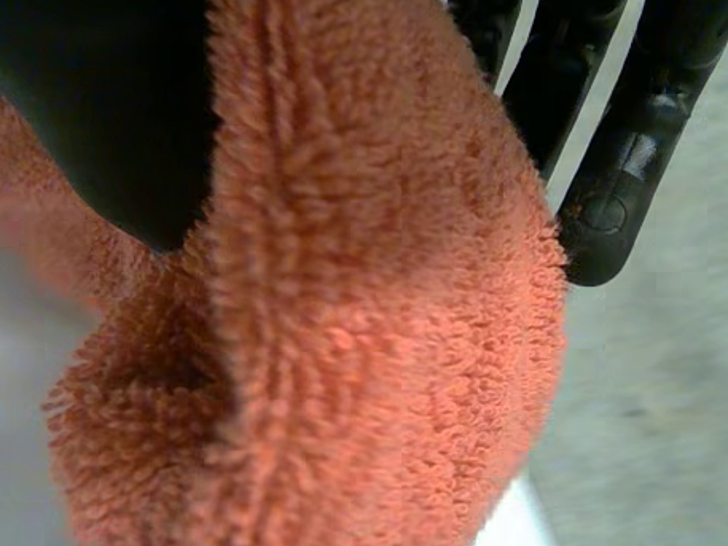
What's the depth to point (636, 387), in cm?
48.3 cm
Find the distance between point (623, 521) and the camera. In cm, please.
47.6 cm
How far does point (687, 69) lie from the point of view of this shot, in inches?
4.4 in
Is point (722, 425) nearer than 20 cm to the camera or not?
no
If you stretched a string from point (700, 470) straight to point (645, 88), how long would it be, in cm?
43.4 cm
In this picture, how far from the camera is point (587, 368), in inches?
19.8 in
